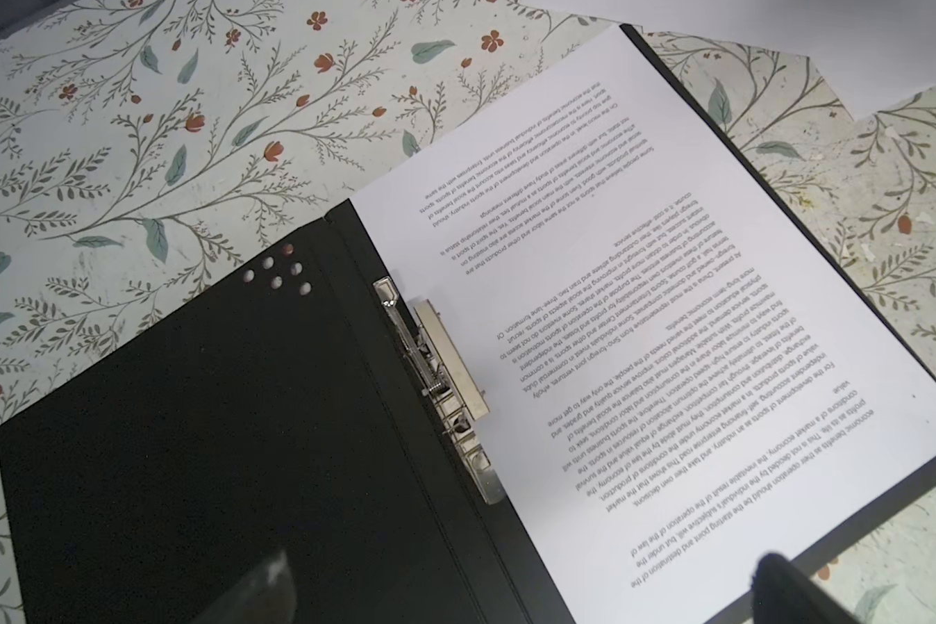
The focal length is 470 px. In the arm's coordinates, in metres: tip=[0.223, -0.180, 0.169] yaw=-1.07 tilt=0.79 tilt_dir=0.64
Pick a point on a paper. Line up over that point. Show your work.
Paper: pixel (712, 406)
Spot straight below the gripper: (559, 519)
Error right in the picture ≈ 0.083 m
Error up in the picture ≈ 0.052 m
Picture right, in the arm's axes = (cos(yaw), sin(yaw)) = (cos(-1.07), sin(-1.07)) = (0.480, -0.877)
Picture up, in the arm's axes = (-sin(yaw), cos(yaw)) = (0.877, 0.480)
Move = error right × picture right + error up × picture up = 0.083 × (0.480, -0.877) + 0.052 × (0.877, 0.480) = (0.085, -0.048) m
Target = tip + move = (0.223, -0.180) + (0.085, -0.048) = (0.308, -0.228) m
Length of the move = √(0.085² + (-0.048)²) = 0.098 m
Lined up already (within 0.02 m)? 0.098 ≥ 0.02, so no
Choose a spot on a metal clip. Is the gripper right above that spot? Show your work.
Metal clip: pixel (430, 351)
Spot straight below the gripper: (559, 519)
Error right in the picture ≈ -0.072 m
Error up in the picture ≈ 0.085 m
Picture right, in the arm's axes = (cos(yaw), sin(yaw)) = (cos(-1.07), sin(-1.07)) = (0.480, -0.877)
Picture up, in the arm's axes = (-sin(yaw), cos(yaw)) = (0.877, 0.480)
Move = error right × picture right + error up × picture up = -0.072 × (0.480, -0.877) + 0.085 × (0.877, 0.480) = (0.040, 0.104) m
Target = tip + move = (0.223, -0.180) + (0.040, 0.104) = (0.263, -0.076) m
Length of the move = √(0.040² + 0.104²) = 0.111 m
Lined up (within 0.02 m)? 0.111 ≥ 0.02, so no
